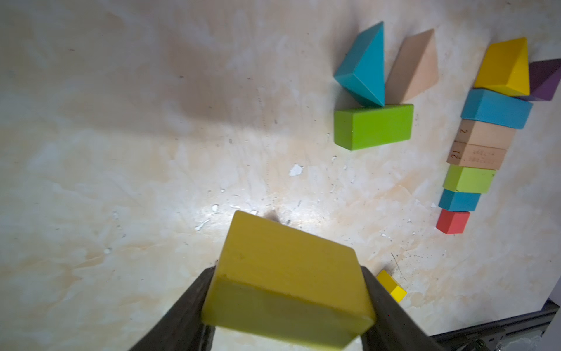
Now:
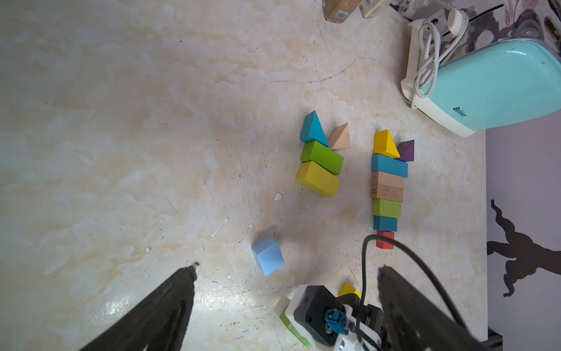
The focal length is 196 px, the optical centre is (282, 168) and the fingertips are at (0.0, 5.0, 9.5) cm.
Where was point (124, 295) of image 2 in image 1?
[94, 300]
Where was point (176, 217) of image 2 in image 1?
[138, 208]
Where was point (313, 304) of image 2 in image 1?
out of view
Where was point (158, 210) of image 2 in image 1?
[107, 201]
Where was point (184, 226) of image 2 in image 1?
[152, 219]
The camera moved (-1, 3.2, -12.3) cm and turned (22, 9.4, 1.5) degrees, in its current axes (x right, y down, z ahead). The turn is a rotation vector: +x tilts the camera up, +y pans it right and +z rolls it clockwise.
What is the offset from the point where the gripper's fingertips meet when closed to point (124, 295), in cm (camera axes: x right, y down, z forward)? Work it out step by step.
Same point in image 1: (94, 300)
Lens distortion: small
With the camera's turn undone = (94, 300) rotated by (-22, -9.4, -1.5) degrees = (-129, 552)
Disparity in y = 552 - 295 = 257 px
Pixels from centre = 552 - 168 = 384 px
Depth = (focal length * move down - pixels from centre * move ahead) / disparity = (196 * 3.2 - 384 * (-12.3)) / 257 = (627.2 - (-4723.2)) / 257 = 5350.4 / 257 = 20.8 cm
Right of the camera: about -16.7 cm
Down from the camera: about 12.7 cm
From the fingertips = (right, down, depth) - fingertips = (-16.7, 12.7, 20.8) - (0.0, 5.0, 9.5) = (-16.7, 7.7, 11.3) cm
Between the fingers? no
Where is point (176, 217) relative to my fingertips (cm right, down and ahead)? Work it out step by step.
Same point in image 1: (138, 208)
Lens distortion: small
With the camera's turn undone = (138, 208) rotated by (-22, -9.4, -1.5) degrees = (45, 321)
Disparity in x = 45 - 176 = -131 px
Pixels from centre = 45 - 282 = -237 px
Depth = (focal length * move right - pixels from centre * move ahead) / disparity = (196 * (-1) - (-237) * (-12.3)) / (-131) = (-196 - 2915.1) / (-131) = -3111.1 / (-131) = 23.7 cm
Right of the camera: about -12.7 cm
Down from the camera: about 5.6 cm
From the fingertips = (right, down, depth) - fingertips = (-12.7, 5.6, 23.7) - (0.0, 5.0, 9.5) = (-12.7, 0.6, 14.2) cm
Between the fingers? no
